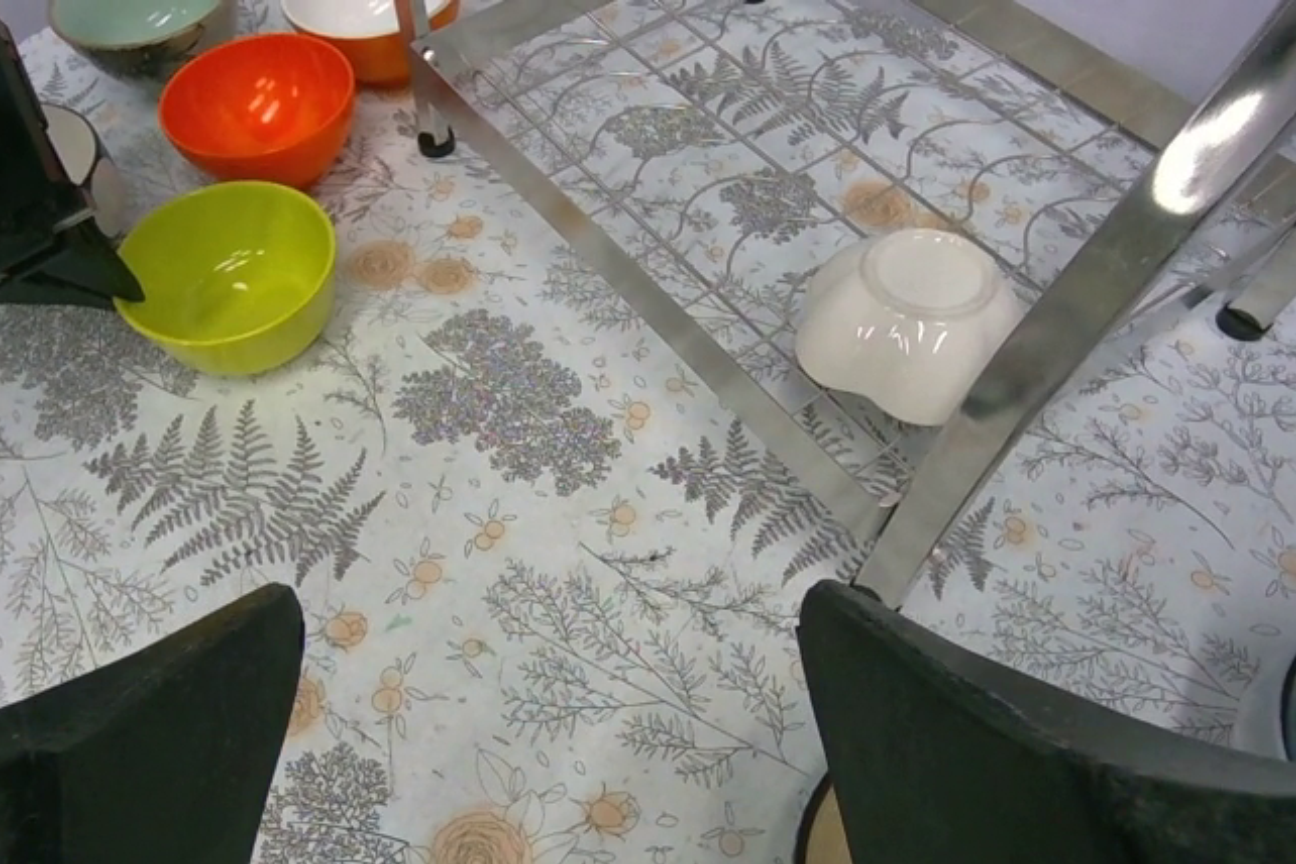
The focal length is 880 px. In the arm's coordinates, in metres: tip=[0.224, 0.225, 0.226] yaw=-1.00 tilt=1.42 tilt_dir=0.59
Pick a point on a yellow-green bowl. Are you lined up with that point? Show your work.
Yellow-green bowl: pixel (227, 253)
Spot straight below the gripper: (595, 836)
Gap right in the picture ≈ -0.198 m
Gap up in the picture ≈ 0.303 m
Picture right, in the arm's axes = (cos(yaw), sin(yaw)) = (cos(-1.00), sin(-1.00)) = (0.540, -0.841)
Picture up, in the arm's axes = (-sin(yaw), cos(yaw)) = (0.841, 0.540)
Move = gap right × picture right + gap up × picture up = -0.198 × (0.540, -0.841) + 0.303 × (0.841, 0.540) = (0.148, 0.330) m
Target = tip + move = (0.224, 0.225) + (0.148, 0.330) = (0.372, 0.555) m
Distance to move = √(0.148² + 0.330²) = 0.362 m
Lined up (within 0.02 m)? 0.362 ≥ 0.02, so no
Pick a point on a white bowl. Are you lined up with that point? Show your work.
White bowl: pixel (917, 307)
Spot straight below the gripper: (595, 836)
Gap right in the picture ≈ 0.136 m
Gap up in the picture ≈ 0.185 m
Picture right, in the arm's axes = (cos(yaw), sin(yaw)) = (cos(-1.00), sin(-1.00)) = (0.540, -0.841)
Picture up, in the arm's axes = (-sin(yaw), cos(yaw)) = (0.841, 0.540)
Move = gap right × picture right + gap up × picture up = 0.136 × (0.540, -0.841) + 0.185 × (0.841, 0.540) = (0.229, -0.014) m
Target = tip + move = (0.224, 0.225) + (0.229, -0.014) = (0.453, 0.211) m
Distance to move = √(0.229² + (-0.014)²) = 0.229 m
Lined up (within 0.02 m)? 0.229 ≥ 0.02, so no
